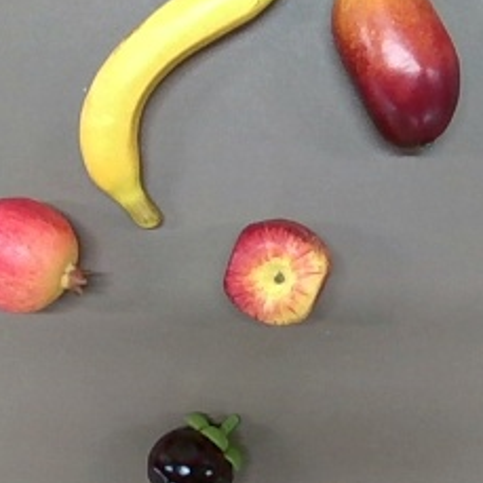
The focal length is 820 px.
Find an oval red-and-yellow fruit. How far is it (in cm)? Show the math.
Location: (397, 47)
Opposite edges: (348, 74), (443, 24)
Size in the image = sqrt((443 - 348)^2 + (74 - 24)^2) = 107 px
True size: about 6.3 cm
Depth = focal length * true size / size in the image = 820 * 6.3 / 107 = 48.3 cm
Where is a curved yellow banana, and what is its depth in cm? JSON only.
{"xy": [125, 81], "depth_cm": 51.5}
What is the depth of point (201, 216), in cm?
57.1
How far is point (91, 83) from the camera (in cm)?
55.5
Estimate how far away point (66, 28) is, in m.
0.548
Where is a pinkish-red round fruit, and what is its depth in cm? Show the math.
Location: (20, 252)
Opposite edges: (21, 199), (21, 313)
Size in the image = 313 - 199 = 114 px
True size: about 7.4 cm
Depth = focal length * true size / size in the image = 820 * 7.4 / 114 = 53.2 cm
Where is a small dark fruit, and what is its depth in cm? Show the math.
Location: (190, 465)
Opposite edges: (148, 460), (241, 460)
Size in the image = 241 - 148 = 93 px
True size: about 6.5 cm
Depth = focal length * true size / size in the image = 820 * 6.5 / 93 = 57.3 cm
